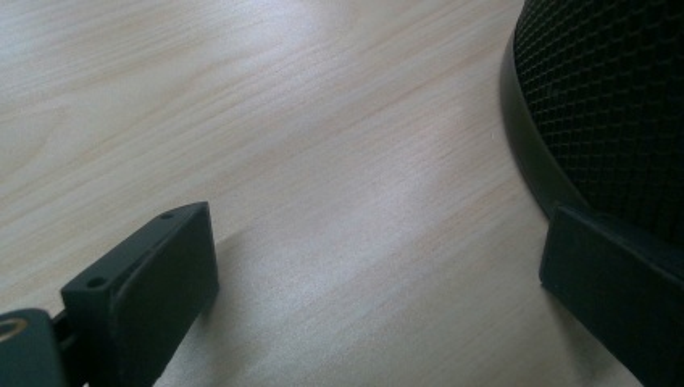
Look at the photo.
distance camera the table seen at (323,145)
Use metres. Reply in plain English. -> From where the picture was taken, the table seen at (323,145) is about 0.124 m away.
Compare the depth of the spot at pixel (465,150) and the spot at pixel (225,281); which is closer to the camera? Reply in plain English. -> For the spot at pixel (465,150) versus the spot at pixel (225,281), closer to the camera is the spot at pixel (225,281).
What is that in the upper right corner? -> It's a black, rounded object with a mesh-textured side and a smooth rim at its base, only partly in view.
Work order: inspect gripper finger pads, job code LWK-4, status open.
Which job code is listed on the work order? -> Job code LWK-4
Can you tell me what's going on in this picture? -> Two dark gripper fingers reach in from the lower corners over a pale surface with a wood-grain pattern. A black, curved object with a mesh-like side and a smooth rim stands at the upper right, partly out of frame.
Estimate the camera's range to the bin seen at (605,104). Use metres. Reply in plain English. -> Looking through the camera, the bin seen at (605,104) is about 0.086 m away.
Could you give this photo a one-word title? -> Gripper
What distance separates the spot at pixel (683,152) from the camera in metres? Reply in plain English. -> The distance between the camera and the spot at pixel (683,152) comes out to 0.069 m.
